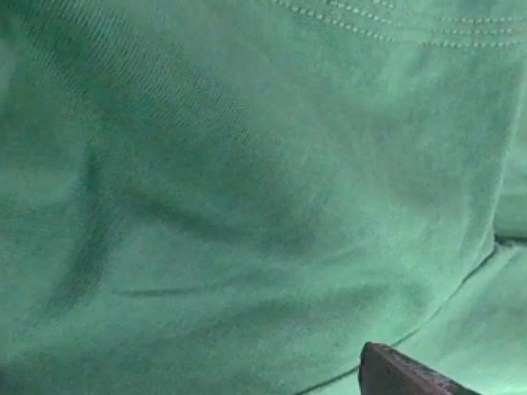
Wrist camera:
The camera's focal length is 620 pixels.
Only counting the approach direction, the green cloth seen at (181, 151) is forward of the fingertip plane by 2.5 cm.
